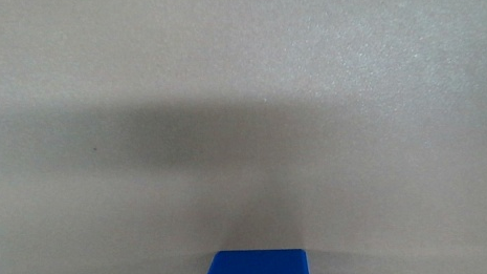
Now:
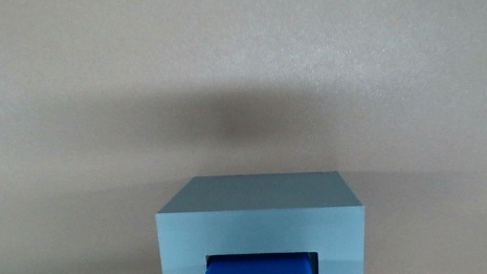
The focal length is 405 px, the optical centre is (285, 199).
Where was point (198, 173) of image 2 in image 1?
out of view
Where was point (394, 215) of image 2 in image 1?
out of view
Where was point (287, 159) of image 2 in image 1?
out of view
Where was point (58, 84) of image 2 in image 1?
out of view
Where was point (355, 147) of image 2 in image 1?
out of view
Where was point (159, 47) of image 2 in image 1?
out of view
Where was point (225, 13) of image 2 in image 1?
out of view
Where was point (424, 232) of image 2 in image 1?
out of view
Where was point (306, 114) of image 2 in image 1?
out of view
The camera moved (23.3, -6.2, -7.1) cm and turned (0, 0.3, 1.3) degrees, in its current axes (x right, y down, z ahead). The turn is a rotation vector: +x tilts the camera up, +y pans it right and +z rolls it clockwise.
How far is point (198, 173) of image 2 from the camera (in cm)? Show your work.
Same point in image 1: out of view, so can't triangulate
Depth ≈ 24.7 cm
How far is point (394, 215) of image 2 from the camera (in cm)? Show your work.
Same point in image 1: out of view, so can't triangulate
Depth ≈ 25.4 cm
